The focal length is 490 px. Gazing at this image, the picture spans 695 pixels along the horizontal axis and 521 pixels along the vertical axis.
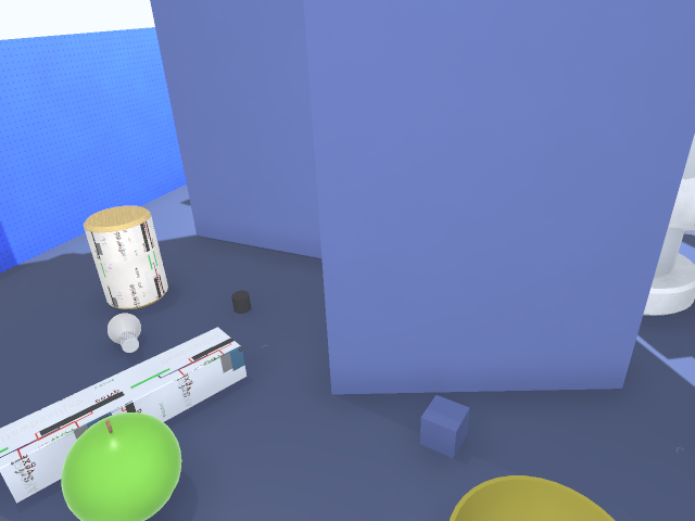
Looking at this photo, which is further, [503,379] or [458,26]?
[503,379]

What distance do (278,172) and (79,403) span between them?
372 millimetres

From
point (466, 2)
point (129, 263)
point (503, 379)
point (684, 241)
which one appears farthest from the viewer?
point (684, 241)

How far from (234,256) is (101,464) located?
1.397 ft

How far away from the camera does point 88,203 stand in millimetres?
820

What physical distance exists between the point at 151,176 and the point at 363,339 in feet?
2.221

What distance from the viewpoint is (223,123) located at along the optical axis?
669 mm

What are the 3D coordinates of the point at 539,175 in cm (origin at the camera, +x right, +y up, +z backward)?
(13.9, 6.2, -35.9)

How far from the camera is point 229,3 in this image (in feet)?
1.930

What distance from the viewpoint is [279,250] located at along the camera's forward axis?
2.380 ft

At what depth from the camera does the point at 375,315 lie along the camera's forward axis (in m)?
0.418

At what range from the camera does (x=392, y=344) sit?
432 mm

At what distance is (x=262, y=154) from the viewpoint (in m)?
0.664

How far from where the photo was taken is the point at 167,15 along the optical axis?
63.2 cm

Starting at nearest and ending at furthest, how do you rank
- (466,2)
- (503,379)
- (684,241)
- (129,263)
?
(466,2) < (503,379) < (129,263) < (684,241)

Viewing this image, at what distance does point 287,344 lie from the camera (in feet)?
1.737

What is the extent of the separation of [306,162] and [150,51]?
1.527 feet

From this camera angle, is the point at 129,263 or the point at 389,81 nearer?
the point at 389,81

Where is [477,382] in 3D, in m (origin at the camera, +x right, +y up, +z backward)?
(0.118, -0.111, -0.450)

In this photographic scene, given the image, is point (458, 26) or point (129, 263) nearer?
point (458, 26)

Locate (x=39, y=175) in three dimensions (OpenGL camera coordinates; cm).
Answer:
(-45.8, 12.7, -73.5)

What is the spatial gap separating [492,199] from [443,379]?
0.175 metres

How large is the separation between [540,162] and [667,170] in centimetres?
9.2
